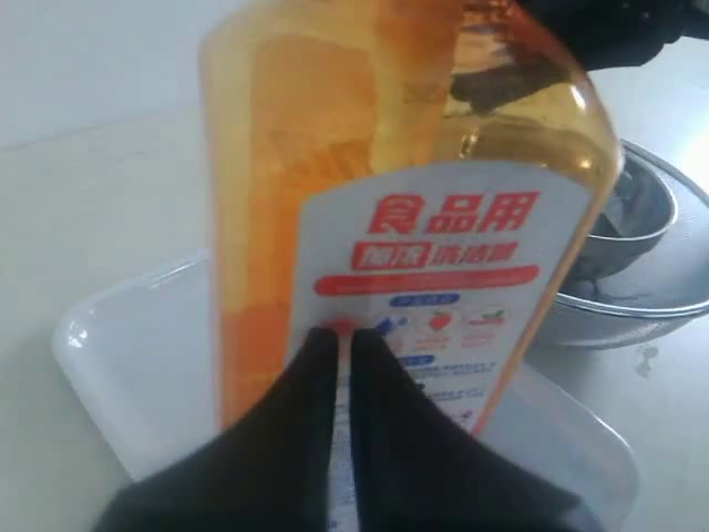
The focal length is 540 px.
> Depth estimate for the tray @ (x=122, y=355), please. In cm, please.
28.8 cm
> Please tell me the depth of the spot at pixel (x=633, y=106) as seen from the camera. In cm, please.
66.1 cm
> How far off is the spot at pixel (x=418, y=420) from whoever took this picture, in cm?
8.6 cm
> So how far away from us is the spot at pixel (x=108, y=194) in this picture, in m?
0.391 m
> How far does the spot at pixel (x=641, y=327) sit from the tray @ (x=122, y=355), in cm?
26.2 cm
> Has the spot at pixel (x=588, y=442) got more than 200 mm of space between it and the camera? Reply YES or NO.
YES
